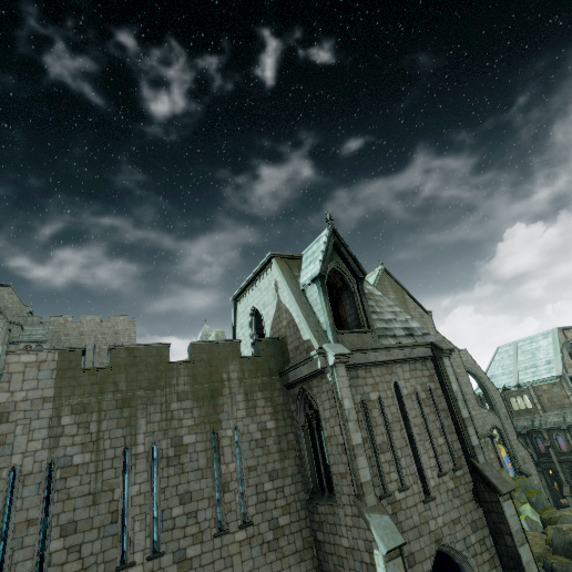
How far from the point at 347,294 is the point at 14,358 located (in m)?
13.9

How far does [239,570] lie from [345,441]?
5919 mm

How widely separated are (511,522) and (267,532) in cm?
1000

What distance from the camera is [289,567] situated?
14399 millimetres

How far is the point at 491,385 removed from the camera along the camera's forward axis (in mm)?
42818

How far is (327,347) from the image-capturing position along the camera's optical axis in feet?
48.5

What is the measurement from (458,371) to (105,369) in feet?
128

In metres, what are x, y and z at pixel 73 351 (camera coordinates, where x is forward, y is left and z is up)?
(14.36, 8.06, -2.50)

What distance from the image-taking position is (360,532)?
1270cm

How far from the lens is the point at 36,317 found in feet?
151

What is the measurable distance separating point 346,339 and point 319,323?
142 cm

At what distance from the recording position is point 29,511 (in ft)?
39.7

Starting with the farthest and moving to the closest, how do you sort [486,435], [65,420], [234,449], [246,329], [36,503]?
[486,435], [246,329], [234,449], [65,420], [36,503]

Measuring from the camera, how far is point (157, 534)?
13.3 metres

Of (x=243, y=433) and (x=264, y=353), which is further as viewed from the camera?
(x=264, y=353)

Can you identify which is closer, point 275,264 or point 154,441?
point 154,441

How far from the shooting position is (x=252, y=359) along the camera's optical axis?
17.4 metres

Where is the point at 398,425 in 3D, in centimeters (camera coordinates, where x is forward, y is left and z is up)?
(1544, -492, -601)

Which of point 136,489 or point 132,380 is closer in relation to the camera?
point 136,489

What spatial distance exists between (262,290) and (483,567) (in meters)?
15.6

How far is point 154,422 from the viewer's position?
14570 millimetres

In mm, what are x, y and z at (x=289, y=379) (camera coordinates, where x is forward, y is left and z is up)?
(16954, -251, -4383)

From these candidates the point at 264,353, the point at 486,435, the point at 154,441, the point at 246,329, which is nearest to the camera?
the point at 154,441
